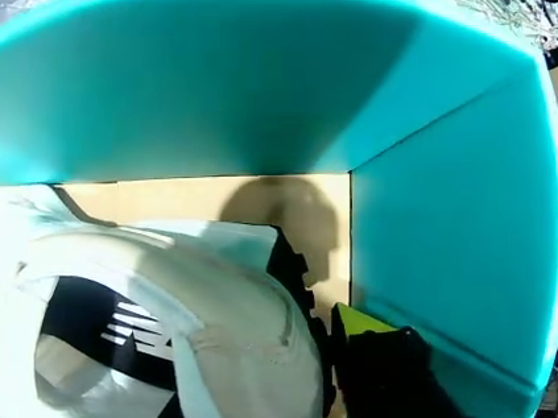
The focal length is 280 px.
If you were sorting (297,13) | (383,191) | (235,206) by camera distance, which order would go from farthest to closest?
(235,206) → (383,191) → (297,13)

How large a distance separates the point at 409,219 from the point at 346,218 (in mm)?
66

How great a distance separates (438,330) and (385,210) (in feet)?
0.197

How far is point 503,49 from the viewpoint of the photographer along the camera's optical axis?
3.6 centimetres

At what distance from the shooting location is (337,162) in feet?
0.445

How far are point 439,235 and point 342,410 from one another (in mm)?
164

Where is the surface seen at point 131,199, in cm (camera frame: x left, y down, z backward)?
(9.0, -0.5, -15.3)

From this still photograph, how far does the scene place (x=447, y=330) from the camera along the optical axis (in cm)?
7.3

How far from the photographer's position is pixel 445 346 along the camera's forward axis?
0.239 ft

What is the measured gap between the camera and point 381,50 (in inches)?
1.78

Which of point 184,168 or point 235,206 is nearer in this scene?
point 184,168

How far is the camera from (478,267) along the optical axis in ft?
0.203

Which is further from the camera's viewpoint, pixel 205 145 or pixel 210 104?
pixel 205 145

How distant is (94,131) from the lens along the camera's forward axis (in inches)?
2.96

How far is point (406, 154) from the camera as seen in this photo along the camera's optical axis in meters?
0.100

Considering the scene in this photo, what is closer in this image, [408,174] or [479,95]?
[479,95]

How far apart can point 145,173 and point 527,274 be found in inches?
6.36

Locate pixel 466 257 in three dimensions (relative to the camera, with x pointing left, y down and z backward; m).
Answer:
(-0.054, 0.015, -0.068)

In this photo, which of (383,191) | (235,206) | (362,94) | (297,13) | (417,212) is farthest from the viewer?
(235,206)

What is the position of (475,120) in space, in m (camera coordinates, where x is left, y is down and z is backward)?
(-0.053, -0.024, -0.060)

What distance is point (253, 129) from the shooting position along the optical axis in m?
0.089

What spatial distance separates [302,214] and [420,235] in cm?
8.0
